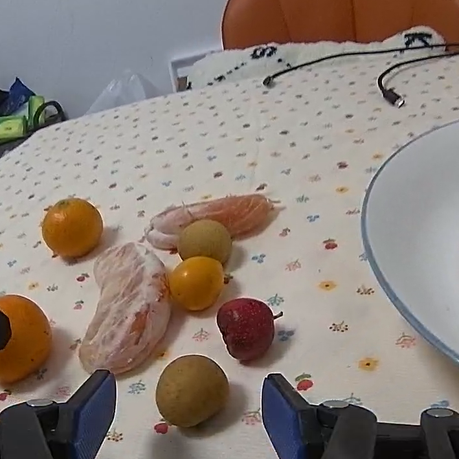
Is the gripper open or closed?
The gripper is open, with a gap between its two fingers.
Would you mind estimating how wide the brownish-green round fruit at <193, 391> is? Measure in millimetres.
Approximately 27 mm.
For this photo, is the brownish-green round fruit at <193, 391> or the yellow fruit at <196, 283> closer to the camera?
The brownish-green round fruit is closer.
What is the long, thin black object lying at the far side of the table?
A cable
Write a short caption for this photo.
Assorted fruit on a patterned tablecloth
